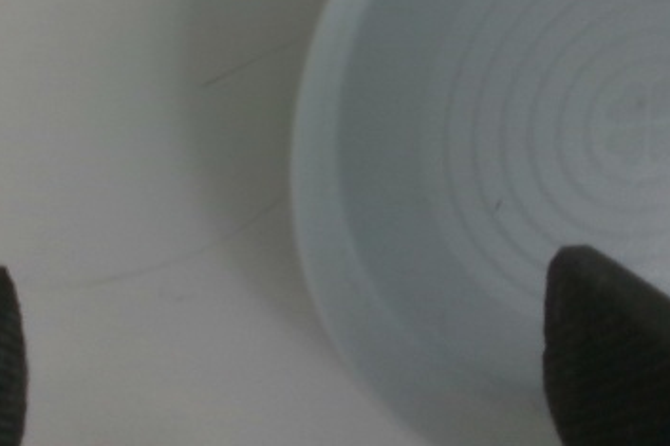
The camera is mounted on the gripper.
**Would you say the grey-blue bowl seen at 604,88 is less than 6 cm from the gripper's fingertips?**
no

